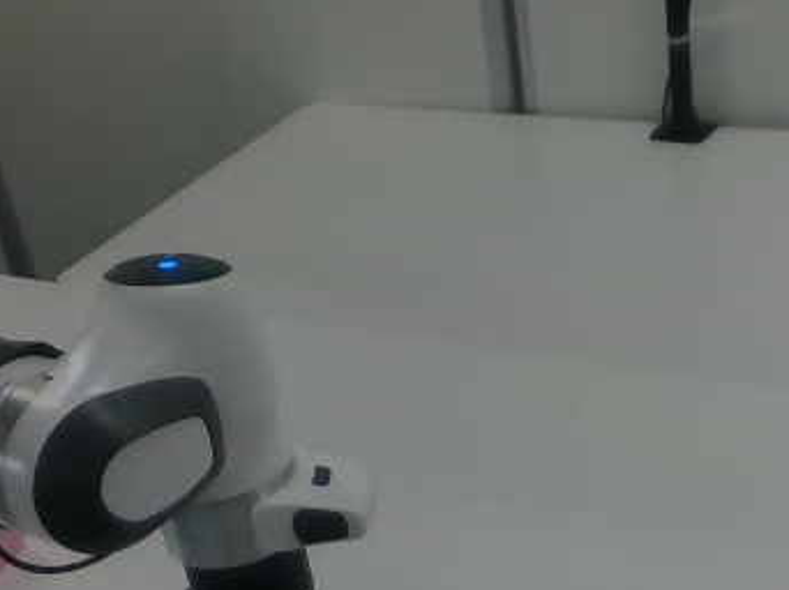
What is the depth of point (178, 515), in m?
0.804
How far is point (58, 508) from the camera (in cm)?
70.2
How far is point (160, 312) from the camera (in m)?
0.738
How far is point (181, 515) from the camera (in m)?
0.804
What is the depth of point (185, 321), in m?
0.744
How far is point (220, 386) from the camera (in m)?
0.766
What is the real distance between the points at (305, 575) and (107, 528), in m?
0.176
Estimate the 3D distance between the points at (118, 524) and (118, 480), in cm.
2.4
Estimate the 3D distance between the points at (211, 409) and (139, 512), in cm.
7.1
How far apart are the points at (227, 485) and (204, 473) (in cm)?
4.3
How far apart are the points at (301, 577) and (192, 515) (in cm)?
9.1
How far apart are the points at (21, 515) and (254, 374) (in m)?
0.148
